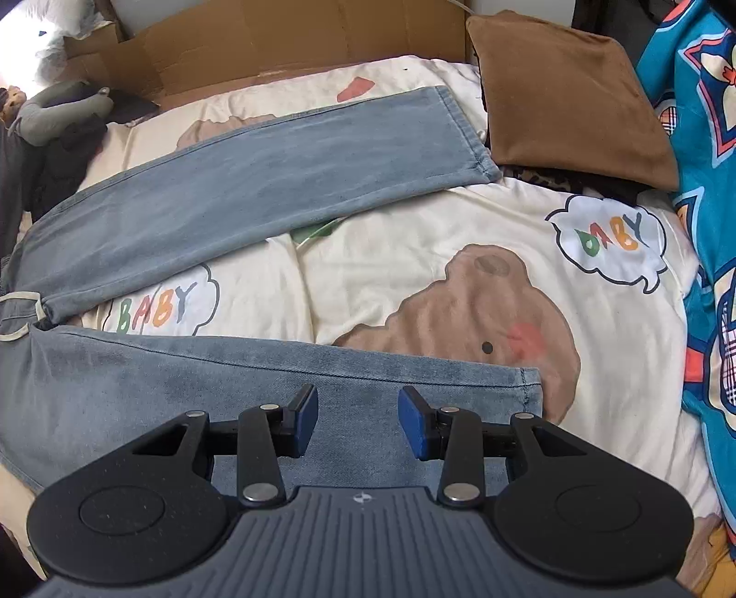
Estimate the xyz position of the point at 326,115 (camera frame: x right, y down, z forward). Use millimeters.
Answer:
(-59, -288, 441)

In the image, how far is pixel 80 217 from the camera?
0.426 meters

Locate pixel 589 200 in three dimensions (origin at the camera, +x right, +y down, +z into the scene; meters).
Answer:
(0.259, -0.130, 0.323)

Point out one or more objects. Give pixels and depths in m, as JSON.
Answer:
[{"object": "cream cartoon sheet", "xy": [460, 239], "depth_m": 0.331}, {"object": "brown cushion", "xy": [571, 101], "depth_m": 0.297}]

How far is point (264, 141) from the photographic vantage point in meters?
0.430

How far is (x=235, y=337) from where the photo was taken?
30.8cm

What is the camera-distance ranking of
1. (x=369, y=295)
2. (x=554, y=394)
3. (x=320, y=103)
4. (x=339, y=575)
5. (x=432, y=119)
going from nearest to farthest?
(x=339, y=575) < (x=554, y=394) < (x=369, y=295) < (x=432, y=119) < (x=320, y=103)

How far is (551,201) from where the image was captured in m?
0.329

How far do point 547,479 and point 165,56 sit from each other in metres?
0.965

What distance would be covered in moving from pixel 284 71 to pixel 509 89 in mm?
502

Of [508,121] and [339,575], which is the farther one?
[508,121]

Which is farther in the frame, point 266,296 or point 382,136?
point 382,136

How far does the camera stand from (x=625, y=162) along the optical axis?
0.290 meters

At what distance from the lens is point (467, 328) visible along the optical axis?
28.7cm

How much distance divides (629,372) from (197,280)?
45.7 cm

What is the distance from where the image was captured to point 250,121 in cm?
47.0

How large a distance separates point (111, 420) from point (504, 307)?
0.412 meters

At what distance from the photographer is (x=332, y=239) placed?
0.348 m
